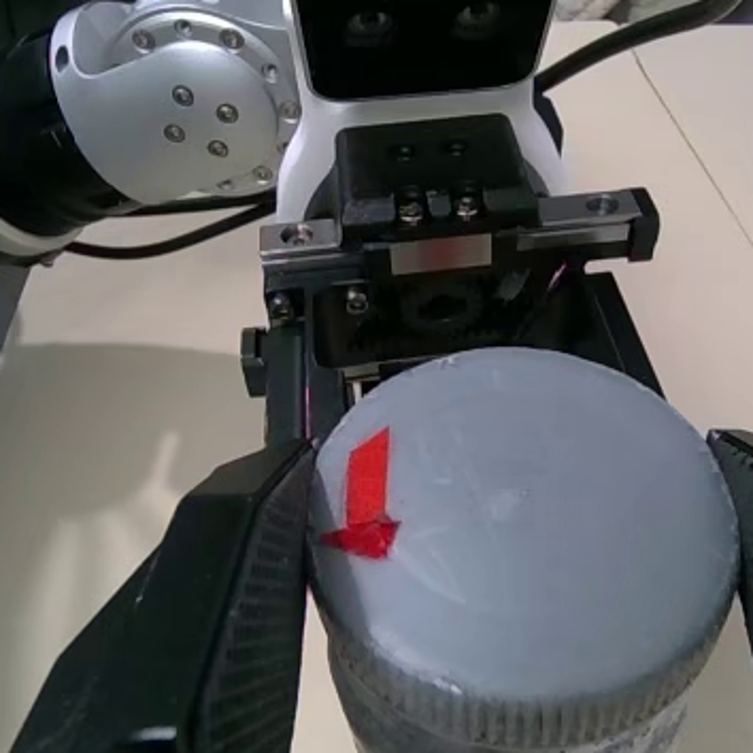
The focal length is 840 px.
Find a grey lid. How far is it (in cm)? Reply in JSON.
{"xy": [543, 600], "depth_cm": 8.1}
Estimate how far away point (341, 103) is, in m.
0.156
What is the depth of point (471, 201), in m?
0.141
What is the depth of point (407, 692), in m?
0.078
